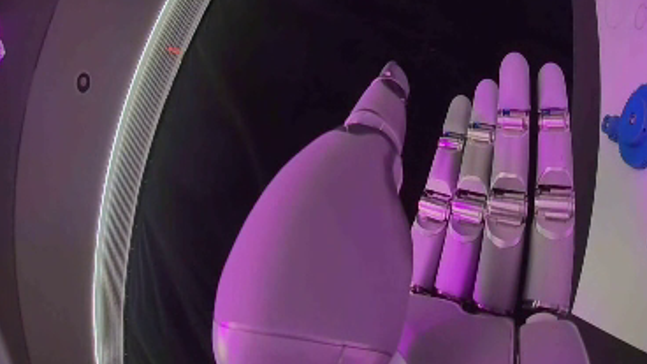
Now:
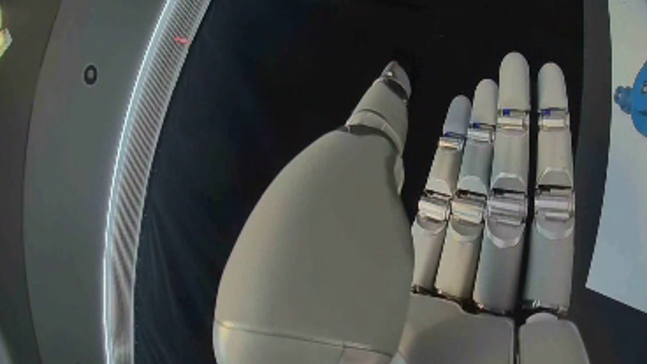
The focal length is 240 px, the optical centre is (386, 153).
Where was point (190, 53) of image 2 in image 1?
[183, 64]
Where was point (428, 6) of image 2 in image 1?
[419, 22]
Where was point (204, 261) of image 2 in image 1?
[195, 272]
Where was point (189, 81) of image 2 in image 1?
[181, 91]
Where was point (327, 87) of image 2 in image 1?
[318, 101]
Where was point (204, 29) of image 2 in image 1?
[198, 38]
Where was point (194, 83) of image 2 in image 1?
[186, 93]
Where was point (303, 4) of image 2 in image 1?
[295, 17]
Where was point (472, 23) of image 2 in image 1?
[462, 39]
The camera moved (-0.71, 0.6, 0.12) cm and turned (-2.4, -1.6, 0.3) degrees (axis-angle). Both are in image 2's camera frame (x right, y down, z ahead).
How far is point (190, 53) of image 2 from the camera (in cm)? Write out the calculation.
Same point in image 1: (183, 64)
Lens distortion: too large to triangulate
Estimated depth: about 87.8 cm
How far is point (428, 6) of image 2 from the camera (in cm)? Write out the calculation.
Same point in image 1: (419, 22)
Lens distortion: too large to triangulate
Estimated depth: about 55.5 cm
